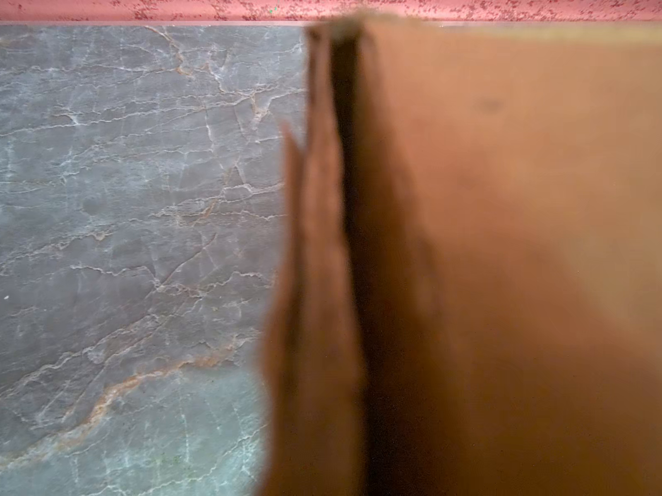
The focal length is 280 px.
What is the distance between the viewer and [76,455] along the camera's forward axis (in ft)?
0.499

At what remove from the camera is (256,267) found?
182mm

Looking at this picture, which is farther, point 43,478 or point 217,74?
point 217,74

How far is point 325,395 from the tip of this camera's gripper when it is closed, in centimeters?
3.1

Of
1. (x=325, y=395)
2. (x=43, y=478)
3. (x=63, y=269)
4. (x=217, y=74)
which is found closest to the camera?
(x=325, y=395)

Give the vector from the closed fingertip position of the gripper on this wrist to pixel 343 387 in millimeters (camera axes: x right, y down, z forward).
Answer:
(5, 6, 27)

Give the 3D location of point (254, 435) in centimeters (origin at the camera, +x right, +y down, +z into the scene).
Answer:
(-4.2, 9.6, 15.5)

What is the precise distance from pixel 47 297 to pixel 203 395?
11.6 cm

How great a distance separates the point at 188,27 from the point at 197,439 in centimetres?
29.3

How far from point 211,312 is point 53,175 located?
152mm

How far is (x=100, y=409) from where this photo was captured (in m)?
0.158

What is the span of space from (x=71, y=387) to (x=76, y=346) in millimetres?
21

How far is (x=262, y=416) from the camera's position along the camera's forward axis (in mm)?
157

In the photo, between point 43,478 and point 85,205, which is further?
point 85,205

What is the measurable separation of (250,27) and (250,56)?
0.030m

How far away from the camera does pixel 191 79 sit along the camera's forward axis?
0.225 metres

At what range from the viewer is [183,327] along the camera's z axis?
17.1cm

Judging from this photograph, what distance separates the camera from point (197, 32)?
0.786 ft

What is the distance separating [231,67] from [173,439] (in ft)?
0.811

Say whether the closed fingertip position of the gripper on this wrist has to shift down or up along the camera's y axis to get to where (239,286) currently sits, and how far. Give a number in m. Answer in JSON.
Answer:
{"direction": "up", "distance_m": 0.027}

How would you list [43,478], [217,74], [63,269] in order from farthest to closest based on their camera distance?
1. [217,74]
2. [63,269]
3. [43,478]

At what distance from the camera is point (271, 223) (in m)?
0.190

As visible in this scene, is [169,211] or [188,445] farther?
[169,211]

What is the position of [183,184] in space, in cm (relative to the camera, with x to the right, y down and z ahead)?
(-10.4, -4.2, 19.8)

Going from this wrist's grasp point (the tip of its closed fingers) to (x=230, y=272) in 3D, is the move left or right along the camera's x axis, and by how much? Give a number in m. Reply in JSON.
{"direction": "left", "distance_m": 0.065}

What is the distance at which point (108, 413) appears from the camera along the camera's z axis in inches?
6.21

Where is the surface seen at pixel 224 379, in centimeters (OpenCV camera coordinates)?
(-6.1, 7.1, 16.3)
